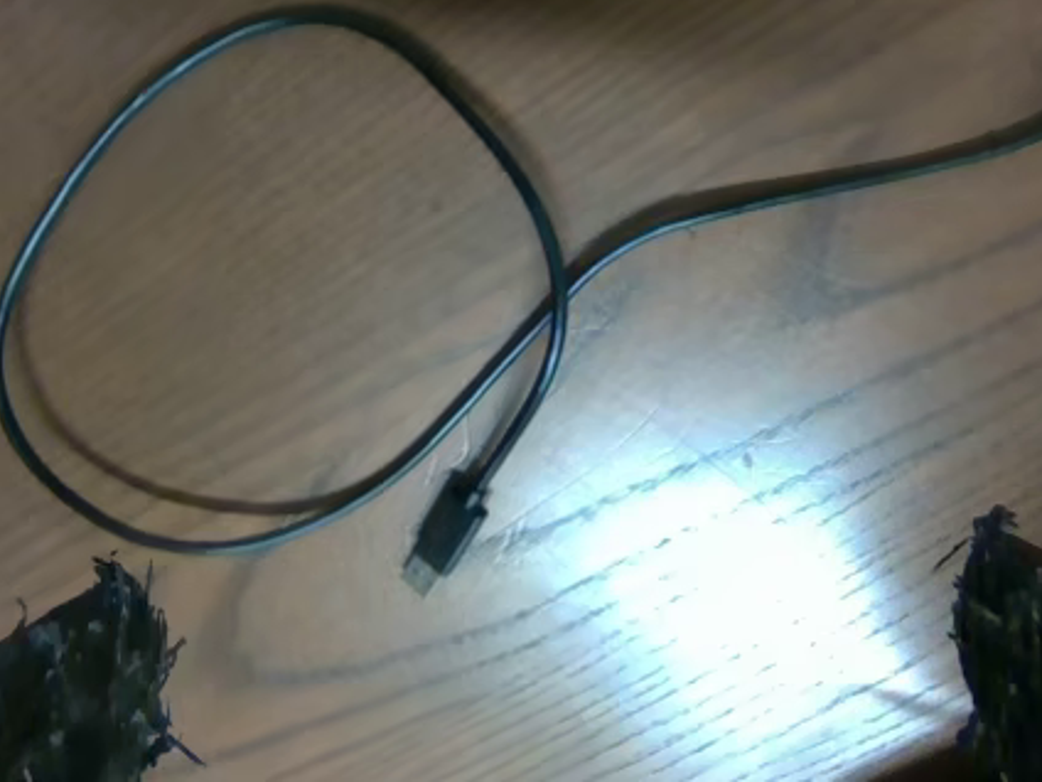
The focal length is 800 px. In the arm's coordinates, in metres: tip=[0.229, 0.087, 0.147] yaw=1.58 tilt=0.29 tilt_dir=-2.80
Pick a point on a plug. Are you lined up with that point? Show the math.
Plug: pixel (455, 512)
Spot straight below the gripper: (586, 372)
Error right in the image: about -0.040 m
Error up in the image: about -0.047 m
Image right, in the arm's axes = (cos(yaw), sin(yaw)) = (cos(1.58), sin(1.58)) = (-0.009, 1.000)
Image up, in the arm's axes = (-sin(yaw), cos(yaw)) = (-1.000, -0.009)
Move = error right * image right + error up * image up = -0.040 * (-0.009, 1.000) + (-0.047) * (-1.000, -0.009) = (0.047, -0.040) m
New position = tip + move = (0.229, 0.087) + (0.047, -0.040) = (0.276, 0.047) m
Distance to move = sqrt(0.047^2 + (-0.040)^2) = 0.062 m
Lined up (within 0.02 m)? 0.062 >= 0.02, so no
